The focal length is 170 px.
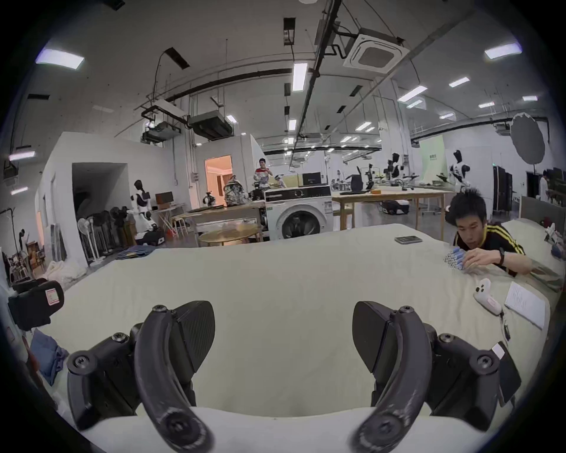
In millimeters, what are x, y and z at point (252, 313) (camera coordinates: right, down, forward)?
(-79, 230, 401)

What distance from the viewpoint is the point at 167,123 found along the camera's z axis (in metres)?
3.970

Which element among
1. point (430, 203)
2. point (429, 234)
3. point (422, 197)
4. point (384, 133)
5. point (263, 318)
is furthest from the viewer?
point (384, 133)

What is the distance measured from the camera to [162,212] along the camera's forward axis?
4.131 meters

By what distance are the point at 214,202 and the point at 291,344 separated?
377.8 cm

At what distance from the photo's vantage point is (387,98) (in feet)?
14.838

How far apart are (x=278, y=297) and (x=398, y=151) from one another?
7.116 meters

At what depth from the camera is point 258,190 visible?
2776 mm

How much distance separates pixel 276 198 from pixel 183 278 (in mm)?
1017

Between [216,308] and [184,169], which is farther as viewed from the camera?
[184,169]

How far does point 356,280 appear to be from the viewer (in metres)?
0.486

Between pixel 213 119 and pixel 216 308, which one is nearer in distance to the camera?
pixel 216 308

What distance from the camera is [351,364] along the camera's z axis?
0.222 m

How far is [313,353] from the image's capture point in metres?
0.265

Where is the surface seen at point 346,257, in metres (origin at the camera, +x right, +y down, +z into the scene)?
(0.262, 0.129, 0.651)

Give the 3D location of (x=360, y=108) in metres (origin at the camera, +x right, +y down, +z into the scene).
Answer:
(3.583, -5.417, 5.900)

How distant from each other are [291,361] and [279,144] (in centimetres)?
865.4

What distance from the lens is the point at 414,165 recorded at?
4.825 meters

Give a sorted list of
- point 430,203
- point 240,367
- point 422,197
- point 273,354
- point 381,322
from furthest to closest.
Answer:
point 430,203
point 422,197
point 273,354
point 240,367
point 381,322

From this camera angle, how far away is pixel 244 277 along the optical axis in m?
0.591

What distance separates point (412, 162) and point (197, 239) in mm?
7294

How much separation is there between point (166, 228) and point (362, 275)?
4.994 meters
